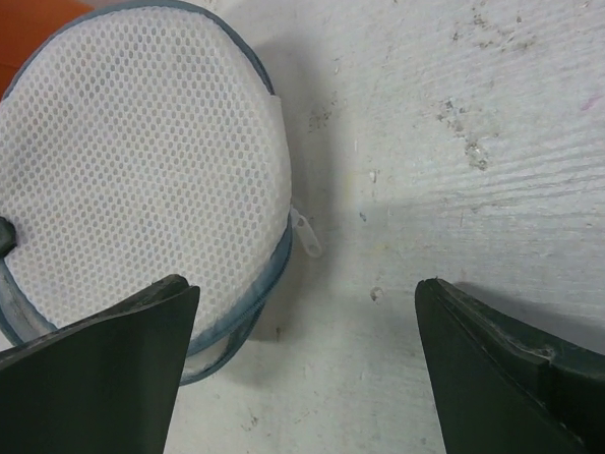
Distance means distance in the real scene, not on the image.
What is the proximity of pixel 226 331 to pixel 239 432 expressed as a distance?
0.273 feet

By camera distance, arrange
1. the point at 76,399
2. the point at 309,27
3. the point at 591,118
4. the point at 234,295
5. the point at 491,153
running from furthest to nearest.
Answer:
1. the point at 309,27
2. the point at 234,295
3. the point at 491,153
4. the point at 591,118
5. the point at 76,399

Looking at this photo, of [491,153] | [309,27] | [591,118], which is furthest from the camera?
[309,27]

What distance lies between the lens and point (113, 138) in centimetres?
20.3

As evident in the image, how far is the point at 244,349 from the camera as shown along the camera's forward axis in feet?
0.765

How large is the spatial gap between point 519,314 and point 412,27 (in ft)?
0.359

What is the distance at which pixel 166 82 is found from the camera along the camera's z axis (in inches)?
7.57

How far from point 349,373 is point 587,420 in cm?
13.0

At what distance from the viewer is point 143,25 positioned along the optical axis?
19.1cm

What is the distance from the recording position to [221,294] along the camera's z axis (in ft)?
0.601

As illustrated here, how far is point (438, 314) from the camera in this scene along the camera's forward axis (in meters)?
0.125

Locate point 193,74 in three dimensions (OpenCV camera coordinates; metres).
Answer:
(-0.046, -0.064, 0.187)

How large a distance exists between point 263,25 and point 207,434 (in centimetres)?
22.9

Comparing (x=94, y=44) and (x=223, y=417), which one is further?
(x=223, y=417)

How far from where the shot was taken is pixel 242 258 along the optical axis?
0.594 feet

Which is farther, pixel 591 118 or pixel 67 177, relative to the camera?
pixel 67 177

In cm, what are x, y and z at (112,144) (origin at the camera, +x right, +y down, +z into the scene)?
(-8.7, -3.8, 20.3)

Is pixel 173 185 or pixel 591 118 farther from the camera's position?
pixel 173 185

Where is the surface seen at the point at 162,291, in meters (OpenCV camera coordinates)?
(-0.040, 0.018, 0.126)

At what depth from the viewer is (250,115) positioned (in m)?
0.179

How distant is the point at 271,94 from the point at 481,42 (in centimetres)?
8.1

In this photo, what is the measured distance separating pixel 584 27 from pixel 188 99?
145 mm

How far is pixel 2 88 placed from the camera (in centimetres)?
26.2
